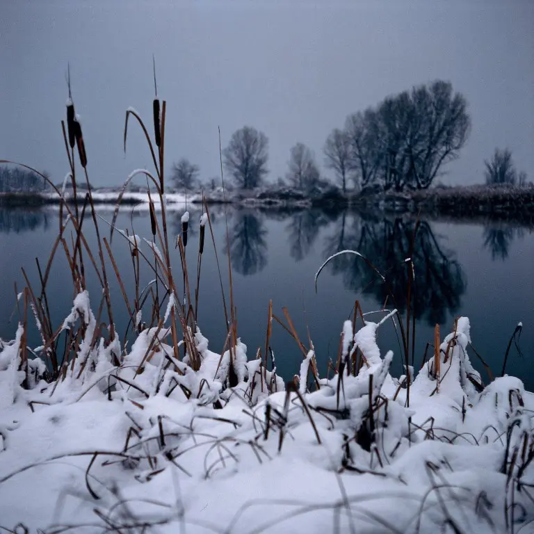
The longest measurement of the brown cattail stalk seen at (437,356) is around 0.3 m.
The distance from the camera to the dry grass blade seen at (268,336) is 2.2 m.
